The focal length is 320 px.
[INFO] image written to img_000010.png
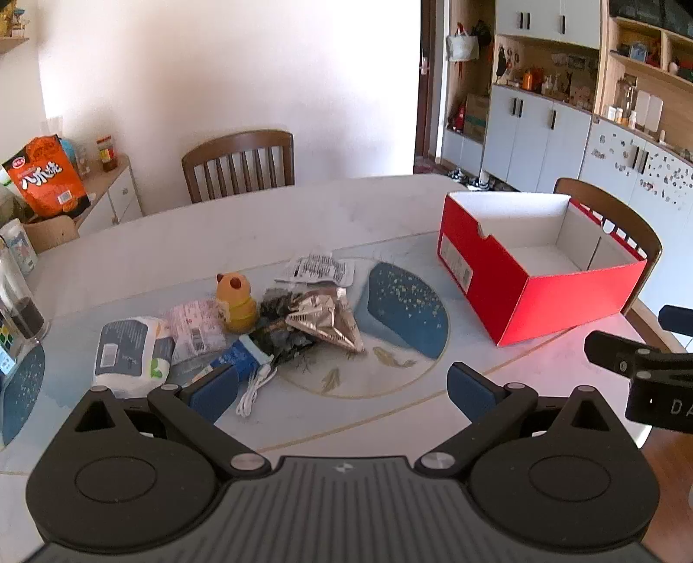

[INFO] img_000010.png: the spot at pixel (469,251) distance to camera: 406 mm
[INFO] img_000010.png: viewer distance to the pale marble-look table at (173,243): 552 mm
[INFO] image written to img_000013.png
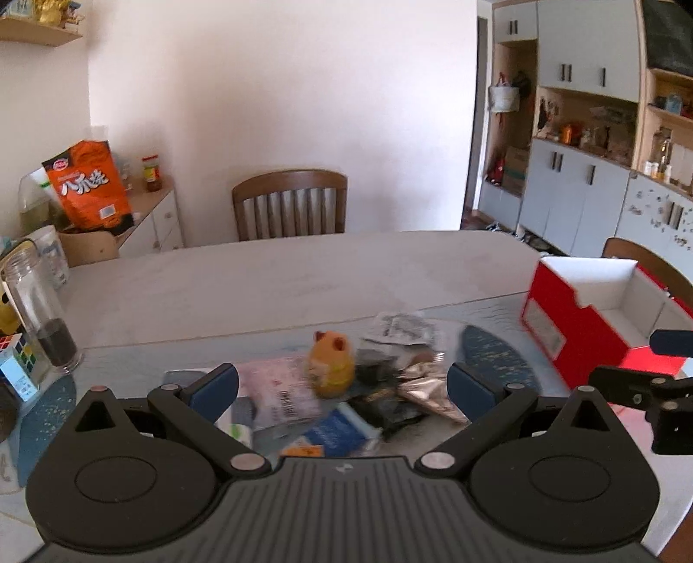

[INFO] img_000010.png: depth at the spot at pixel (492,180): 2517 mm
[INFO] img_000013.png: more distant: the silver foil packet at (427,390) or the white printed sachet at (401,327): The white printed sachet
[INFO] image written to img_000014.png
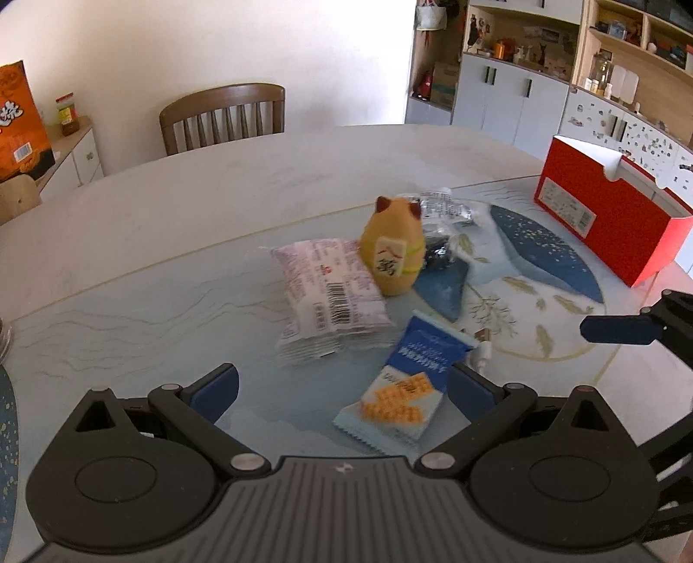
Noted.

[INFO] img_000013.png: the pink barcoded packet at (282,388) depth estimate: 304 mm
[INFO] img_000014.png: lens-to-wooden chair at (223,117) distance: 950 mm
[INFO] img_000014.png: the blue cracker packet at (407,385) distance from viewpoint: 176 mm
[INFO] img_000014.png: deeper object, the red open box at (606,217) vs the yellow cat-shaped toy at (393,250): The red open box
